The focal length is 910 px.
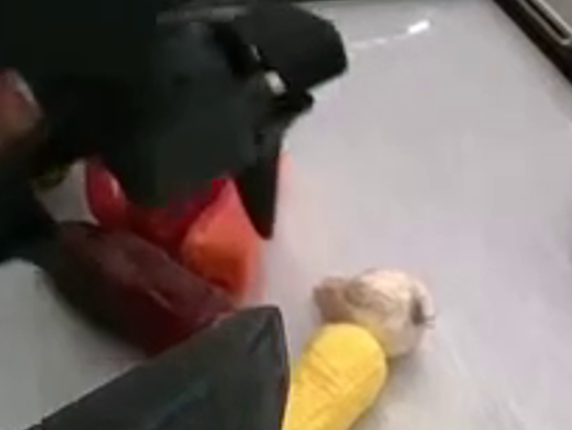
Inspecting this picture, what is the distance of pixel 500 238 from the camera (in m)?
0.535

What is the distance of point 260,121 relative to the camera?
342mm

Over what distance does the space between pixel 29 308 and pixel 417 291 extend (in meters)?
0.194

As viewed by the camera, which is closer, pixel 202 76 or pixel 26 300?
pixel 202 76

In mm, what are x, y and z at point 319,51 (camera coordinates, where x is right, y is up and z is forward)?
(16, 69, 390)

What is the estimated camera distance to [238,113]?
33.5 centimetres

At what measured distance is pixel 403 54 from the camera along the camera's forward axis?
703 mm

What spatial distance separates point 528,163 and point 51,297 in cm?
30.4

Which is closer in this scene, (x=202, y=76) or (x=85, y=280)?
(x=202, y=76)

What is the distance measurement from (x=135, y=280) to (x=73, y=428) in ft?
1.262

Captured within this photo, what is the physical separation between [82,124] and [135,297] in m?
0.143

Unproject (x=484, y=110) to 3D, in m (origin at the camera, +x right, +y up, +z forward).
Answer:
(0.145, 0.076, 0.647)

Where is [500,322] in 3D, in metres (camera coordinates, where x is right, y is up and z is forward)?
(0.117, -0.058, 0.481)

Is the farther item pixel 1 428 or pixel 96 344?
pixel 96 344

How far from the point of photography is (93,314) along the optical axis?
19.09 inches

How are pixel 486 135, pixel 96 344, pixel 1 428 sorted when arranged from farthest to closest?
1. pixel 486 135
2. pixel 96 344
3. pixel 1 428

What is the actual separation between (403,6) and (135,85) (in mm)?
492

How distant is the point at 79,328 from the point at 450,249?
202mm

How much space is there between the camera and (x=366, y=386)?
405 millimetres

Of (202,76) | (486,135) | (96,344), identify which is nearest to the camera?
(202,76)

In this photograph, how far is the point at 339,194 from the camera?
1.859 ft

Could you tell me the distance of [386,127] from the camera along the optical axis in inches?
24.53

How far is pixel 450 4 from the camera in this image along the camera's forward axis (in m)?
0.773
